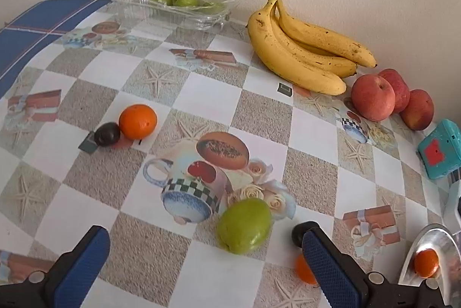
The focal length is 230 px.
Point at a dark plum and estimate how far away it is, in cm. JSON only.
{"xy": [106, 133], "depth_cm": 20.2}
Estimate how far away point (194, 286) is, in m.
0.166
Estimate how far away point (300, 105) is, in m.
0.276
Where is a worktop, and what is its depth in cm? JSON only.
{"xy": [139, 252], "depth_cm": 17.5}
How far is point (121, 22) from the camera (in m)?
0.335
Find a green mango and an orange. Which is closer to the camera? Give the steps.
Green mango: at (244, 224), depth ~ 16.2 cm
Orange: at (137, 120), depth ~ 20.4 cm
Comparison: 16.2 < 20.4
Closer: green mango
